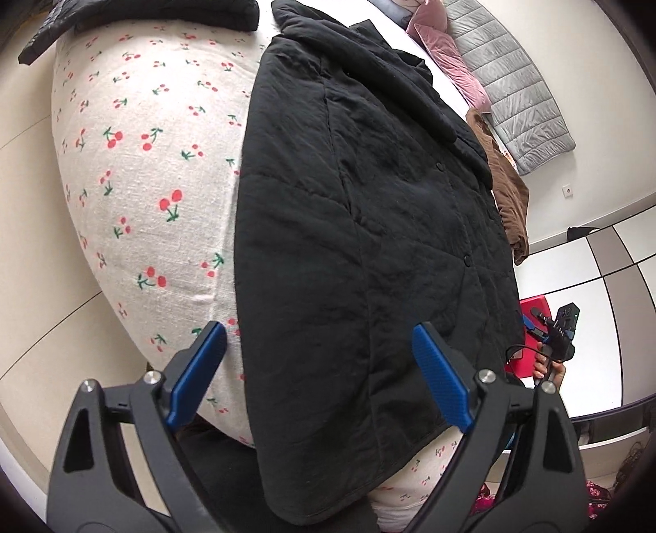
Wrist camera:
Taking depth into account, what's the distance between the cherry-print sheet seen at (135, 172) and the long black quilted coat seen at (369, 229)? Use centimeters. 14.9 cm.
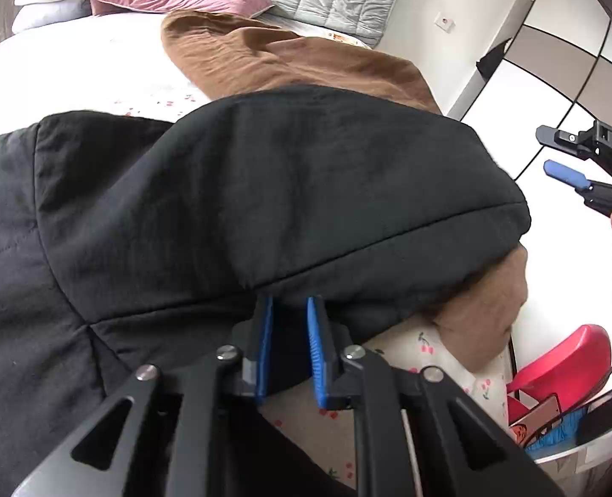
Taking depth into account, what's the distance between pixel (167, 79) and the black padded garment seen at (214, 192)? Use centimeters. 27.4 cm.
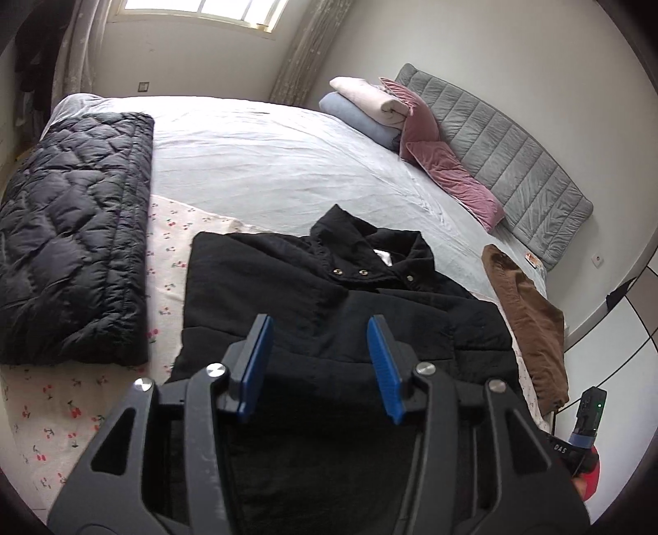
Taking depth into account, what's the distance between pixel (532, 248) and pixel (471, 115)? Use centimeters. 99.4 cm.
